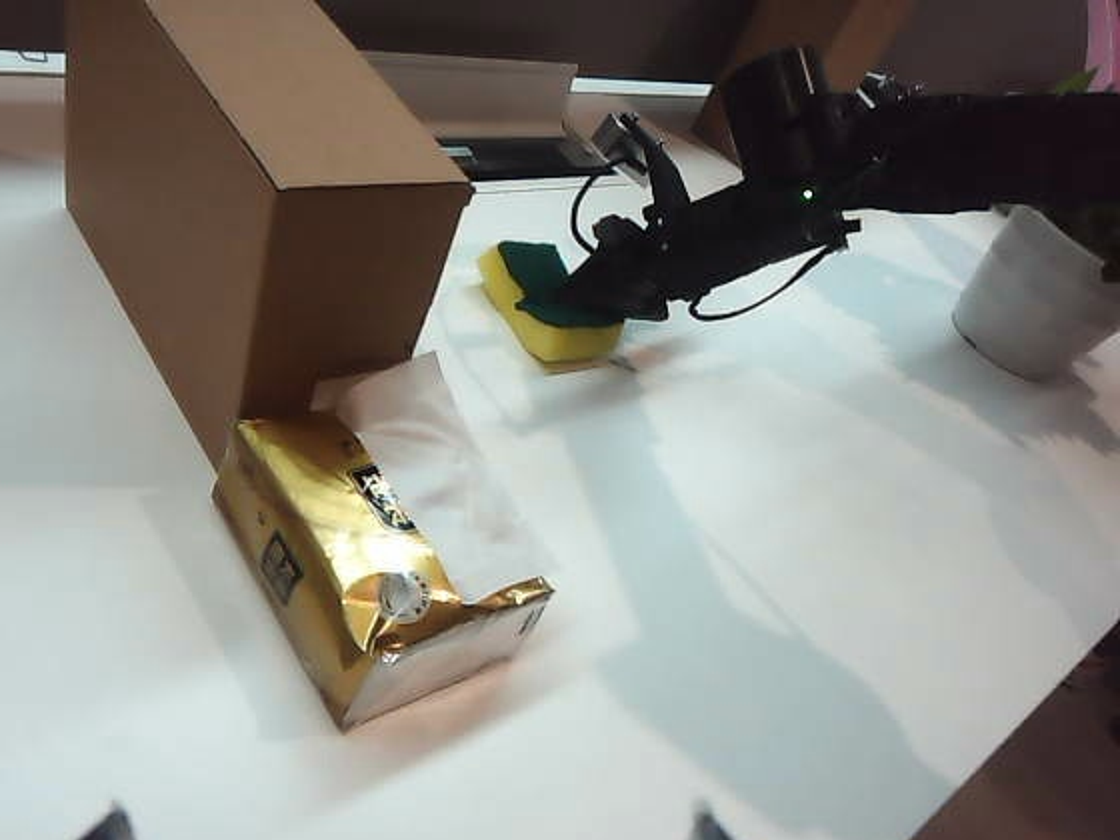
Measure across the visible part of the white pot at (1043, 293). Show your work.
True span ≈ 13.4 cm
Edge pixels: (995, 363), (1082, 246)
Span in the image = √((1082 − 995)² + (363 − 246)²) = 146 px
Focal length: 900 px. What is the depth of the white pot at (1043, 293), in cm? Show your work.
Distance from the camera = focal length × true span ÷ span in the image = 900 × 13.4 ÷ 146 = 82.6 cm
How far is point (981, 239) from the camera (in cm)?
113.6
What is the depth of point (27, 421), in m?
0.44
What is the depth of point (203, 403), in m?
0.45
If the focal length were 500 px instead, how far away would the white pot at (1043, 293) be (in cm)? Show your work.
Distance from the camera = focal length × true span ÷ span in the image = 500 × 13.4 ÷ 146 = 45.9 cm
